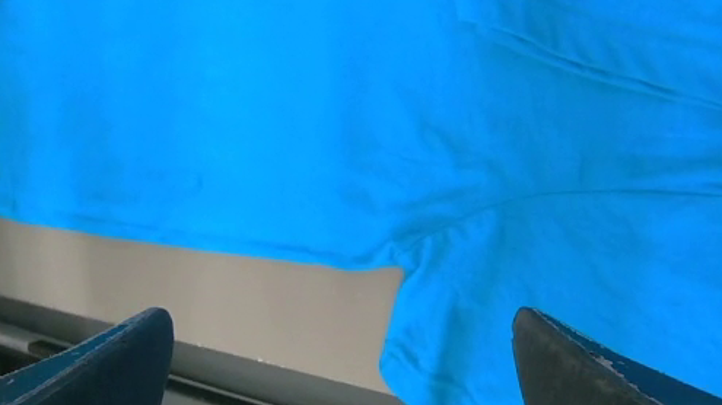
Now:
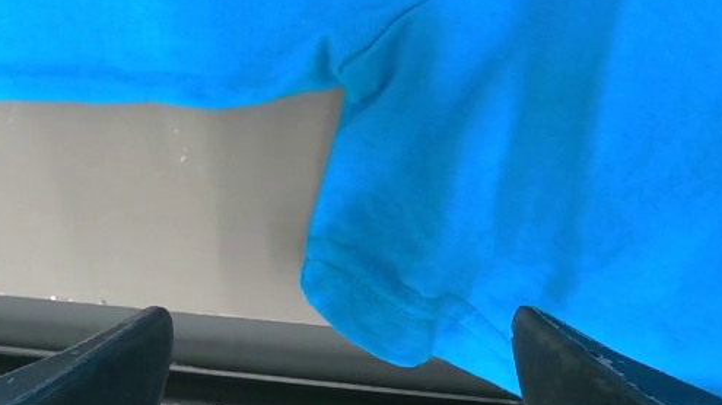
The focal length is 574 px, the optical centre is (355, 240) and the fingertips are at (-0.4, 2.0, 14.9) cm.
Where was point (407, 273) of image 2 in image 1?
[422, 359]
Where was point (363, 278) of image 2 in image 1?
[403, 360]
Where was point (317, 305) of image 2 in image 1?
[381, 373]
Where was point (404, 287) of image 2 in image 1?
[420, 366]
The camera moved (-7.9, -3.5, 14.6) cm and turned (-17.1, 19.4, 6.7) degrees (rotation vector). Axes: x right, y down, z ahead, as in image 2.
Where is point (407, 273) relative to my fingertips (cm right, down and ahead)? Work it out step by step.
Match in image 1: (422, 359)
Lens distortion: small
Corrected for the turn = (422, 359) rotated by (17.1, -19.4, -6.7) degrees = (228, 188)
Parallax in x = 228 - 407 = -179 px
Pixels from centre = 228 - 355 = -127 px
Depth = (focal length × move right - pixels from centre × move ahead) / parallax = (574 × (-7.9) - (-127) × 14.6) / (-179) = (-4534.6 - (-1854.2)) / (-179) = -2680.4 / (-179) = 15.0 cm
Right of the camera = (x - centre x) × depth / focal length = (407 - 355) × 15.0 / 574 = 1.4 cm
Down from the camera = (y - centre y) × depth / focal length = (273 - 240) × 15.0 / 574 = 0.9 cm
Offset = (right, down, depth) - fingertips = (1.4, 0.9, 15.0) - (-0.4, 2.0, 14.9) = (1.8, -1.1, 0.1) cm
Would closing now pinch that exact spot? maybe
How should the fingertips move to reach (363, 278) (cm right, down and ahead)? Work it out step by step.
Match in image 1: (403, 360)
Lens distortion: small
Corrected for the turn = (403, 360) rotated by (17.1, -19.4, -6.7) degrees = (209, 192)
Parallax in x = 209 - 363 = -154 px
Pixels from centre = 209 - 355 = -146 px
Depth = (focal length × move right - pixels from centre × move ahead) / parallax = (574 × (-7.9) - (-146) × 14.6) / (-154) = (-4534.6 - (-2131.6)) / (-154) = -2403 / (-154) = 15.6 cm
Right of the camera = (x - centre x) × depth / focal length = (363 - 355) × 15.6 / 574 = 0.2 cm
Down from the camera = (y - centre y) × depth / focal length = (278 - 240) × 15.6 / 574 = 1.0 cm
Offset = (right, down, depth) - fingertips = (0.2, 1.0, 15.6) - (-0.4, 2.0, 14.9) = (0.6, -1.0, 0.7) cm
Would closing now pinch that exact spot? maybe
